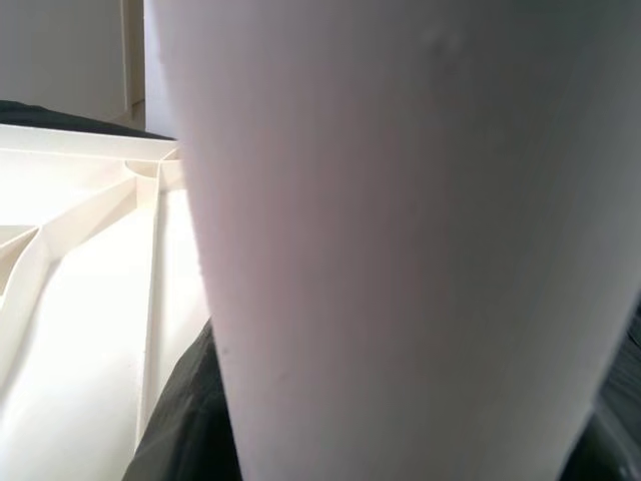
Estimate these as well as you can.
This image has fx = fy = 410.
For this image, determine the depth of the point at (x=552, y=325). Use cm. Spell it out. -> Five centimetres
How far is the point at (x=530, y=185) from me, looking through this camera? Use cm. Spell it out. -> Five centimetres
How much distance separates the camera from the point at (x=278, y=208)? Use cm. Spell it out. -> Five centimetres
Camera distance of the point at (x=403, y=22)? Use cm. Spell it out. -> Four centimetres
please estimate depth for the point at (x=263, y=297)
Use cm. Spell it out. -> Six centimetres
Quick one: depth of the point at (x=337, y=195)? Use cm. Spell it out. -> Five centimetres
What is the distance between the camera and the point at (x=275, y=153)? Use cm. Spell it out. -> Five centimetres
